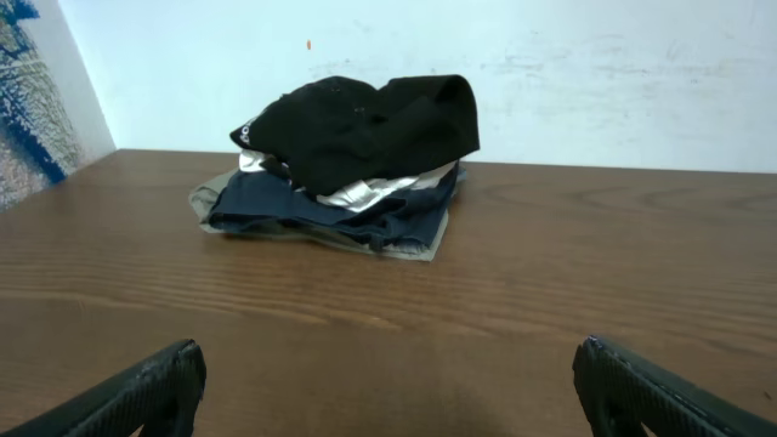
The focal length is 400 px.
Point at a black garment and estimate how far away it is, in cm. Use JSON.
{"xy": [352, 132], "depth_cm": 37.9}
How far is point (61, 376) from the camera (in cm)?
28.7
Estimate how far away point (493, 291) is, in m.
0.364
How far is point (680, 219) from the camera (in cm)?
47.0
